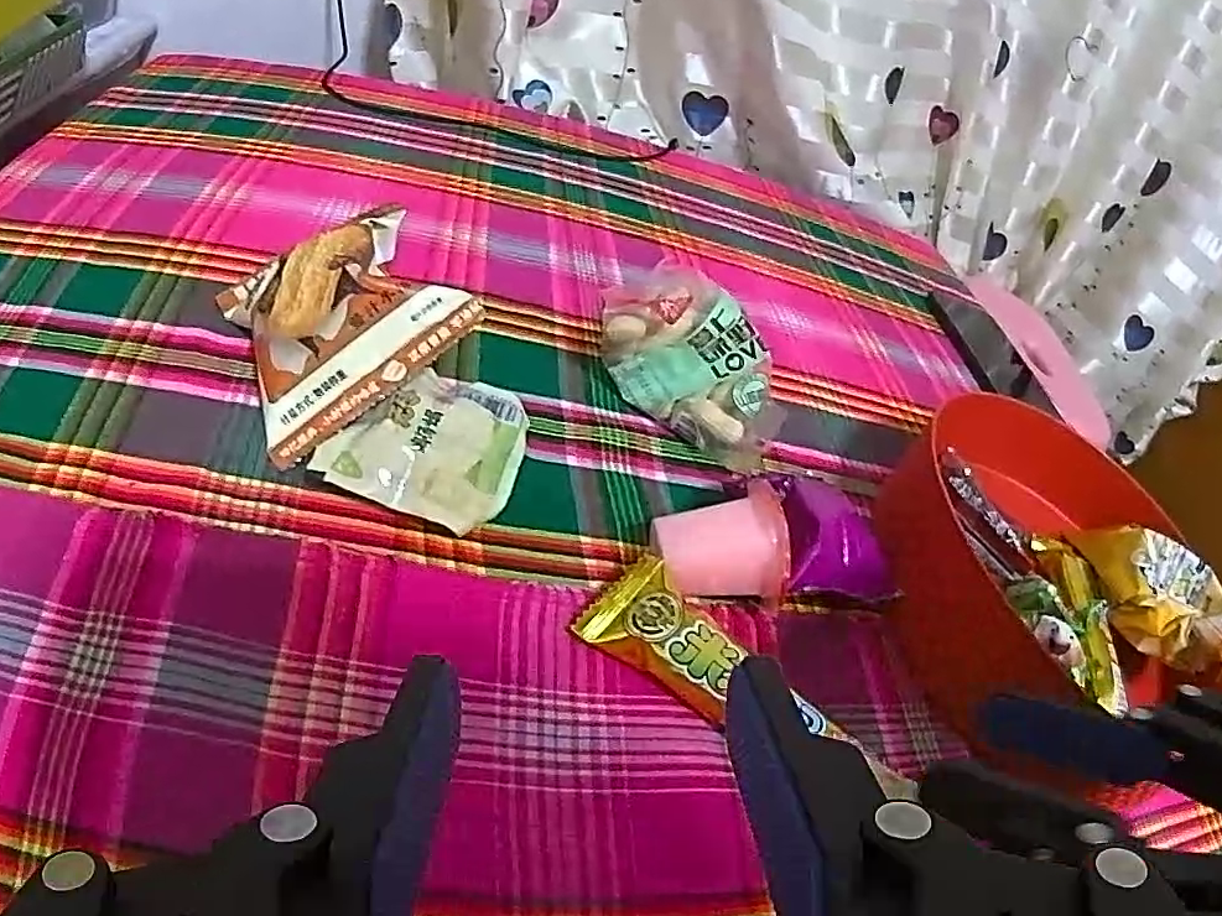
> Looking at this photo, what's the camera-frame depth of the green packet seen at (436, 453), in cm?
About 25 centimeters.
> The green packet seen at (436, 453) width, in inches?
It measures about 2 inches.
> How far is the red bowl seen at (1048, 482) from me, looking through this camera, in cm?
Around 39 centimeters.
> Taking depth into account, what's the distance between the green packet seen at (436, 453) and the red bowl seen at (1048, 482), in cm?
Roughly 35 centimeters.
